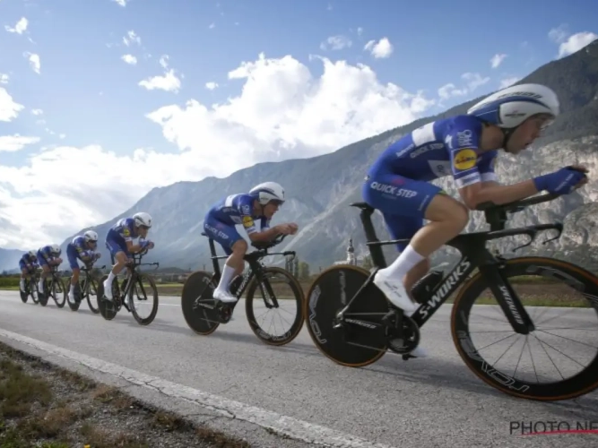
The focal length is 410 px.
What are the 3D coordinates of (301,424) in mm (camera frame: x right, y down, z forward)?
(16, 1116, 2281)

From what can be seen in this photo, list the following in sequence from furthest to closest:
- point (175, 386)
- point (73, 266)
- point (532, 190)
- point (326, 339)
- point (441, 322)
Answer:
point (73, 266), point (441, 322), point (326, 339), point (175, 386), point (532, 190)

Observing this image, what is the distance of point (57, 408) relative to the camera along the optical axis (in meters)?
2.68

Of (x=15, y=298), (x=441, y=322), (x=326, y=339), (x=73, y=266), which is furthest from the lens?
(x=15, y=298)

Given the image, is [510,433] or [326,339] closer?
[510,433]

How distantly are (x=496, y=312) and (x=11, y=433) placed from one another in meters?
2.90

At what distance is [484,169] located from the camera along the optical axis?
10.4 feet

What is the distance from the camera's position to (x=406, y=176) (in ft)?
10.7

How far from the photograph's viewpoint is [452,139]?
9.03 feet

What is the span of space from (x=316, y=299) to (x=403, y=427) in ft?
5.97

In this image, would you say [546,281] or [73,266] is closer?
[546,281]

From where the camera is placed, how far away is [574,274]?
2416mm

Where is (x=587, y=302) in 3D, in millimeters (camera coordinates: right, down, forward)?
(1713, 466, 2377)

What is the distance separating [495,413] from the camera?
7.55 feet

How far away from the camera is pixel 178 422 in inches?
92.9

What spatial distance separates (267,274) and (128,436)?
3.28 metres

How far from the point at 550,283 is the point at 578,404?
73 centimetres

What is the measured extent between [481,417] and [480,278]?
90 cm

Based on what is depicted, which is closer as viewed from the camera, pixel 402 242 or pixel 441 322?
pixel 402 242

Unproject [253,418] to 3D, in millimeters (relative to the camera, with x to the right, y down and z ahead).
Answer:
(-263, 1130, 2382)

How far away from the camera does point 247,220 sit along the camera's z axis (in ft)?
17.2

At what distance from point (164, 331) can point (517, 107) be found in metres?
5.69

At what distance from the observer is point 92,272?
11.1 meters
